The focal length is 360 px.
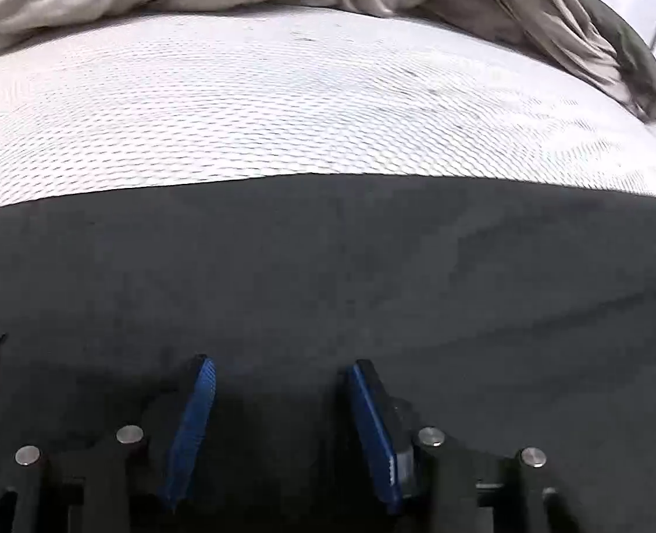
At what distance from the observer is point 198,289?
0.14 m

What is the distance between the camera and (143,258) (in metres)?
0.14

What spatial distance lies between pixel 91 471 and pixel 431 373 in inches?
4.70

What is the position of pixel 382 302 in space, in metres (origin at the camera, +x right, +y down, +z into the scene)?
(0.023, 0.015, 0.148)

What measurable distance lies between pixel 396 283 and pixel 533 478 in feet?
0.33

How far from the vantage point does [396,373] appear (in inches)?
5.11

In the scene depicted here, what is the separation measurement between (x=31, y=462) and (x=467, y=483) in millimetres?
100

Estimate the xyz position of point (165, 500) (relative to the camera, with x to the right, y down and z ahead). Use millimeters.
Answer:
(-33, 49, 58)

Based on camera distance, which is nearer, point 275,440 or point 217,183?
point 275,440

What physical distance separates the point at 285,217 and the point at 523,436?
5.51 inches

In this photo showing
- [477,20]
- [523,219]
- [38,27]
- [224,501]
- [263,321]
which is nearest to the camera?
[224,501]

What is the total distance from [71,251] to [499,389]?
0.642ft

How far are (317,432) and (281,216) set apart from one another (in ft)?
0.31

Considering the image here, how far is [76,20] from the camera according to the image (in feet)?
1.08

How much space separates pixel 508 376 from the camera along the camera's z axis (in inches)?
5.35

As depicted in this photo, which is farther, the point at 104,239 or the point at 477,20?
the point at 477,20

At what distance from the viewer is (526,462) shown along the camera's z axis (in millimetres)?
69

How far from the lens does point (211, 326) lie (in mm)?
128

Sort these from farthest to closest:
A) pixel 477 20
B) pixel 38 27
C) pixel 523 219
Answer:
1. pixel 477 20
2. pixel 38 27
3. pixel 523 219

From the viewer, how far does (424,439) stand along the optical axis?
0.266 feet

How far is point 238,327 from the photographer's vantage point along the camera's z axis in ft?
0.43

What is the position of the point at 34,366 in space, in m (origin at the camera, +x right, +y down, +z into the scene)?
(-0.111, 0.037, 0.100)

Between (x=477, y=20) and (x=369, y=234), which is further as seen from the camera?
(x=477, y=20)
